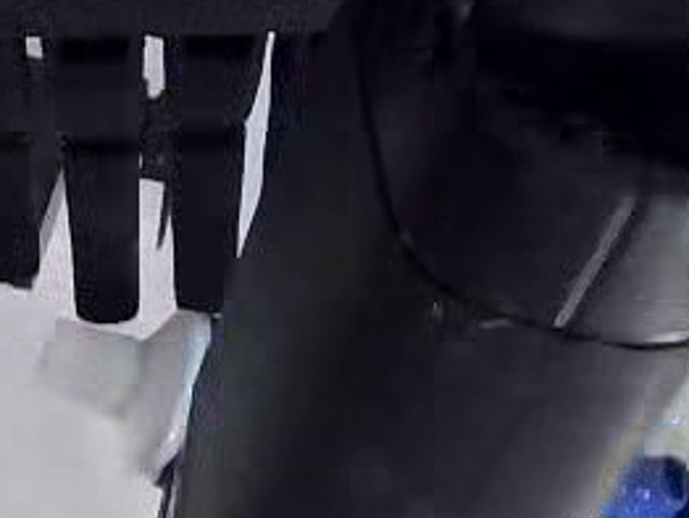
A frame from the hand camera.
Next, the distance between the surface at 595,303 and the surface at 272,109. ~0.091m.
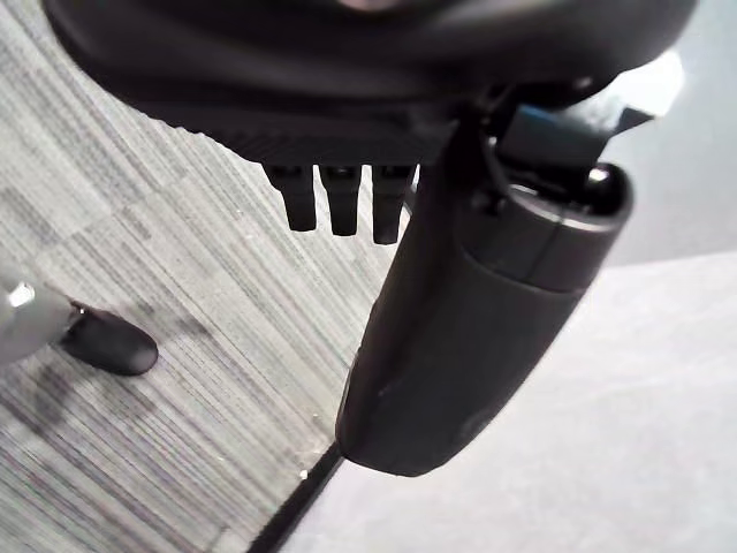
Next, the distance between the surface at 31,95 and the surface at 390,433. ~0.694m.
